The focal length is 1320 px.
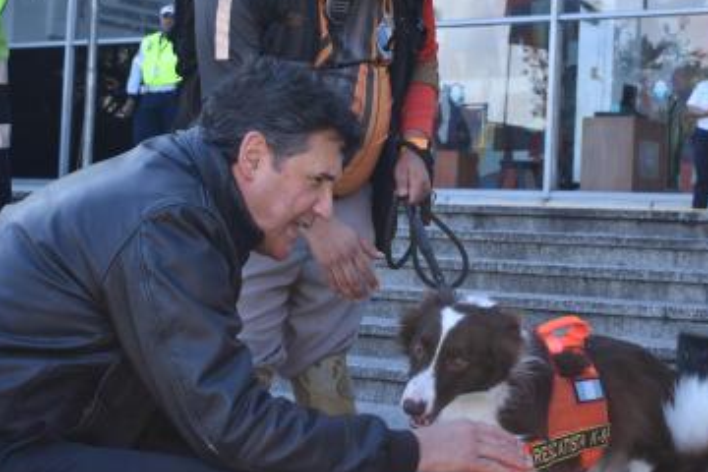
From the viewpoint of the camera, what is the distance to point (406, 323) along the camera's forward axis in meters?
4.23

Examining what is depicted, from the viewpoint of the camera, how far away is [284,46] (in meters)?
3.80

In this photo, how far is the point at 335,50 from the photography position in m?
3.88

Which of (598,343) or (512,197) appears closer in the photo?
(598,343)

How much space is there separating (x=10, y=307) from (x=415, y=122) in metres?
1.83

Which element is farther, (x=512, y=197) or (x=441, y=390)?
(x=512, y=197)

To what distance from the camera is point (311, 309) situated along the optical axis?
3.95m

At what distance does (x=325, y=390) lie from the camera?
3.97 m

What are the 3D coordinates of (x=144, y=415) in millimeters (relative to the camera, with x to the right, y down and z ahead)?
(-434, 373, 2760)

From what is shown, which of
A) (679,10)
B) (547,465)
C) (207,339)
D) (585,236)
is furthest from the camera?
(679,10)

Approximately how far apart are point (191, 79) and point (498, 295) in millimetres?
5134

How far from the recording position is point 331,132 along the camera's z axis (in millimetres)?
2614

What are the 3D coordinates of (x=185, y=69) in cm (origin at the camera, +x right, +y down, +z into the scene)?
(-50, -50, 395)

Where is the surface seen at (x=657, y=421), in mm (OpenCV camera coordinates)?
(994, 608, 4278)

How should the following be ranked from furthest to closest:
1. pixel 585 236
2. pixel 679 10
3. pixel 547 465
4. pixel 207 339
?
1. pixel 679 10
2. pixel 585 236
3. pixel 547 465
4. pixel 207 339

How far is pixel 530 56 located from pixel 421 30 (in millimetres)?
9358

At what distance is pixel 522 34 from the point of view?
43.7ft

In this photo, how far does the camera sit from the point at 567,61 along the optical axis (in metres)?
13.0

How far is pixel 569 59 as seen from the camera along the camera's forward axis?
13.0m

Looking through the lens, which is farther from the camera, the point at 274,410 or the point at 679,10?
the point at 679,10

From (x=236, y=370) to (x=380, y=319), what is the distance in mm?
6032

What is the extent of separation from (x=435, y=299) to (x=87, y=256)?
1863 mm

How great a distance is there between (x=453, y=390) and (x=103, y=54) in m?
12.7
